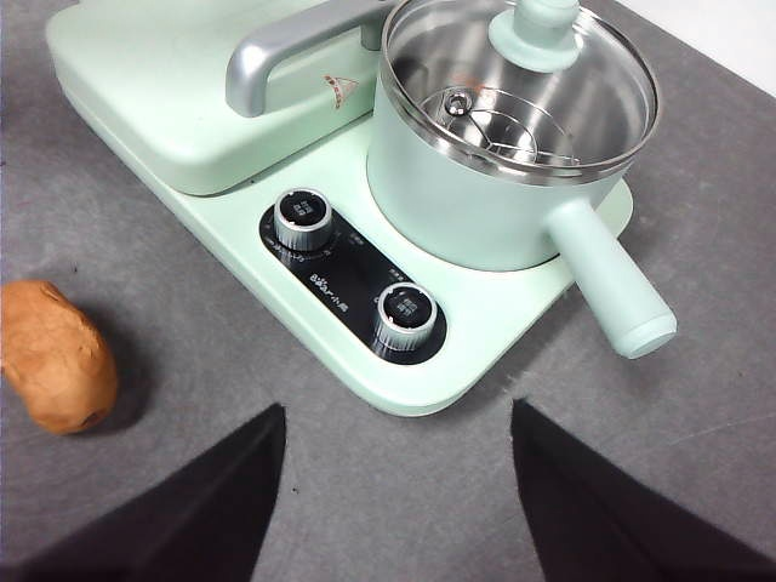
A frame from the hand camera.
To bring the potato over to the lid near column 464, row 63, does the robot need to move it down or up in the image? Up.
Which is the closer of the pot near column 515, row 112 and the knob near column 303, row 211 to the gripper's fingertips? The knob.
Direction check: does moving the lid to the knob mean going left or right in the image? Left.
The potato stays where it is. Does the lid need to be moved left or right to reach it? Left.
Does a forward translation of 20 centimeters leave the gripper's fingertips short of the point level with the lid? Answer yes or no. Yes.
